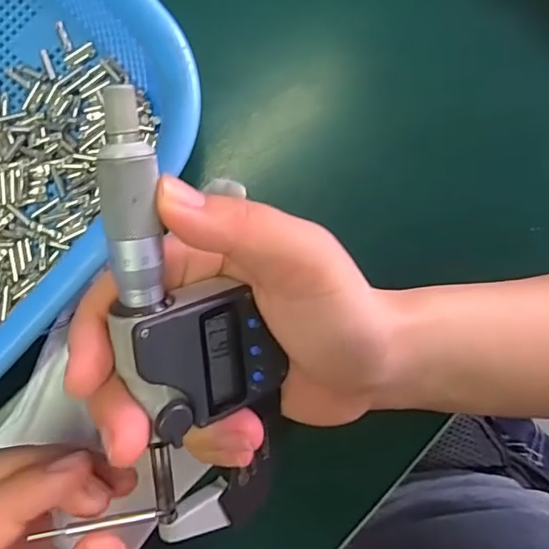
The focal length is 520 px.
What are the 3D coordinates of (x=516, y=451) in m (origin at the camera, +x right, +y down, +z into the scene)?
(0.170, 0.120, 0.410)

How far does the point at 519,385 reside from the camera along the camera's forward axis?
22.8cm

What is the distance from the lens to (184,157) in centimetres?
18.0

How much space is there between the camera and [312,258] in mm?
166

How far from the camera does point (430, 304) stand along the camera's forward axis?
197 millimetres

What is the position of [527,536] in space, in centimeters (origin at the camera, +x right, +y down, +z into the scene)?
(14.4, 14.6, 33.9)

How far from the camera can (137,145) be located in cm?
15.0

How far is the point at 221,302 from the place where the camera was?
0.17m

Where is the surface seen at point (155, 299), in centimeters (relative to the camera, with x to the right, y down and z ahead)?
(-3.7, 0.6, 16.4)

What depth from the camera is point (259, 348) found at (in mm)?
185

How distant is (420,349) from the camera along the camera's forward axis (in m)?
0.19

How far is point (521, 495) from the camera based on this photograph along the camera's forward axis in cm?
37.4

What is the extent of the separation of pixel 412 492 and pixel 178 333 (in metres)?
0.25

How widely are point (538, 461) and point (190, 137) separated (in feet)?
1.22
